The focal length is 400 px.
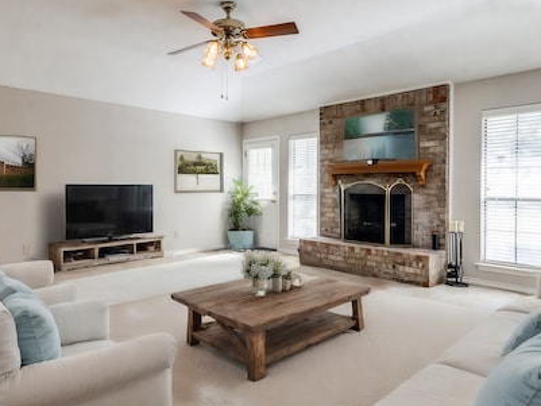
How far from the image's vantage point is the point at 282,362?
9.53 ft

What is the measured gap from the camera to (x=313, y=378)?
2704 mm

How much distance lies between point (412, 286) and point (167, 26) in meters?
4.19

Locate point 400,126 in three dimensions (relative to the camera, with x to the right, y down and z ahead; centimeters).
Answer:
(178, -109, 580)

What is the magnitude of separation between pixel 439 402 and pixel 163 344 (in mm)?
1147

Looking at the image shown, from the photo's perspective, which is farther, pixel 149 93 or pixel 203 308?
pixel 149 93

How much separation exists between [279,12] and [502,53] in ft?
8.45

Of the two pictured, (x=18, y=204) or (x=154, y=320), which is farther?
(x=18, y=204)

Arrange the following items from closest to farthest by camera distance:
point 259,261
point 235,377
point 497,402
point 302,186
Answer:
point 497,402 → point 235,377 → point 259,261 → point 302,186

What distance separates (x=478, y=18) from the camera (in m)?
4.18

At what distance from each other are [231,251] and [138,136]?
2.69 m

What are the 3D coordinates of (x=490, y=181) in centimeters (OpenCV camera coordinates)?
(269, -28, 527)

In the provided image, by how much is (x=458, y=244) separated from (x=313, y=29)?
3287mm

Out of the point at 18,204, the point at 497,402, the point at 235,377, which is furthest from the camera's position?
the point at 18,204

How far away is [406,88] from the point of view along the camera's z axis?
5.71 m

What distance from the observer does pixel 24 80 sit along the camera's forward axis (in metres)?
4.97

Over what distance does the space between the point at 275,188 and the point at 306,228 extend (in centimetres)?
98

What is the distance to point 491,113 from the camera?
516 cm

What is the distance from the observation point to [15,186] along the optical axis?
5.13 m

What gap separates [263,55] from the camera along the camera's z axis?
17.2 feet

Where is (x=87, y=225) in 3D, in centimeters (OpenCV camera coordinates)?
(-272, 34, 562)

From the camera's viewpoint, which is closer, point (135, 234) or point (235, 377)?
point (235, 377)

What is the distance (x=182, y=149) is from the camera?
280 inches
